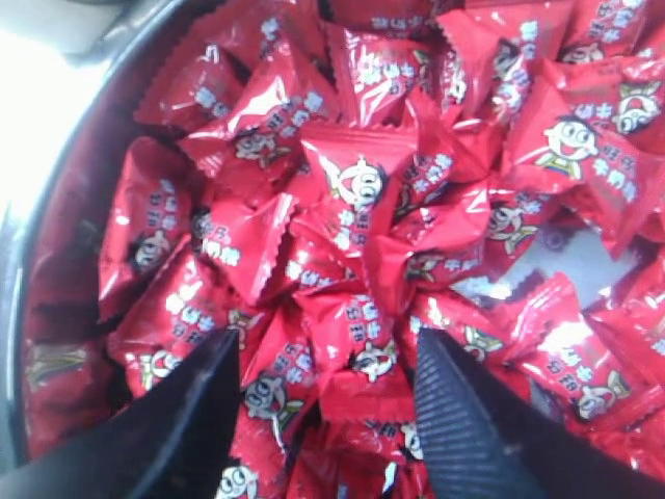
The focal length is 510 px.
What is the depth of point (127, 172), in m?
0.126
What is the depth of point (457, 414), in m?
0.089
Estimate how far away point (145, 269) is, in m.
0.131
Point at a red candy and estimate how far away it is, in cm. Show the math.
Location: (149, 220)
Edge pixels: (124, 311), (168, 149)
Span in the image = sqrt((168 - 124)^2 + (311 - 149)^2) = 168 px
Physical span: about 4.3 cm
Depth = focal length * physical span / span in the image = 510 * 4.3 / 168 = 13.1 cm
